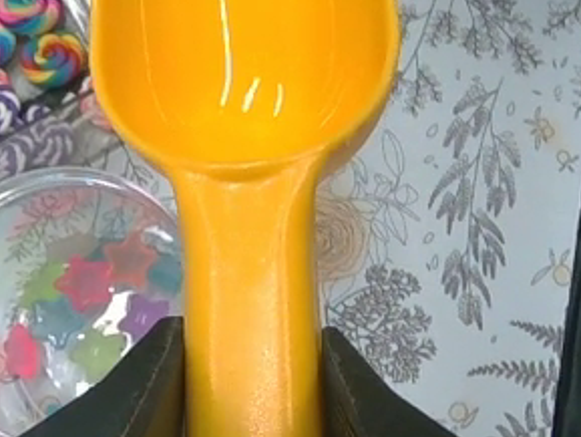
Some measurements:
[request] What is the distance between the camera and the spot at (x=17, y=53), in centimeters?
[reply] That's 33.4 centimeters.
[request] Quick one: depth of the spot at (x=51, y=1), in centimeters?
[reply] 33.5 centimeters.
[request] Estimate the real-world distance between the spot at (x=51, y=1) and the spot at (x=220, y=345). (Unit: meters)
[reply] Somewhere around 0.255 meters.
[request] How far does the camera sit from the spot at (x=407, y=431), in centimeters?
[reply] I'd say 9.2 centimeters.
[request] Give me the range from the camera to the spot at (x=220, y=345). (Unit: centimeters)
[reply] 12.6 centimeters, roughly.
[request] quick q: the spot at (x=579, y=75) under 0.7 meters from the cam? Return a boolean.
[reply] True
